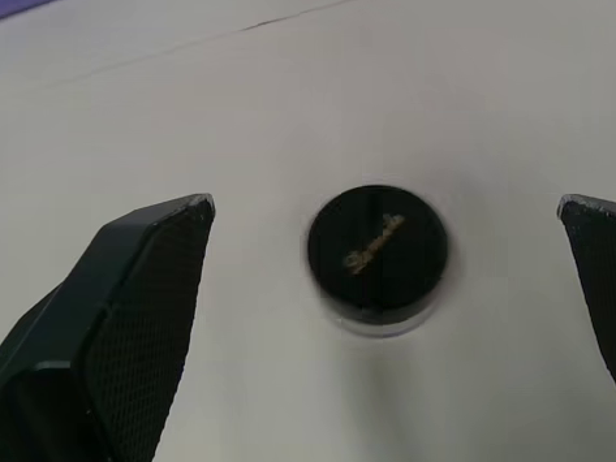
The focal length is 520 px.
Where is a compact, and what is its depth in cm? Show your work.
Position in the image: (377, 245)
Edges: (377, 186), (377, 336)
Size in pixels = 336 - 186 = 150 px
True size ≈ 5.2 cm
Distance from the camera = focal length × true size / size in pixels = 520 × 5.2 / 150 = 18.0 cm
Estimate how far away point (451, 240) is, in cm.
19.8
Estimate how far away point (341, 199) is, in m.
0.184
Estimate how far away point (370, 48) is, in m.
0.280
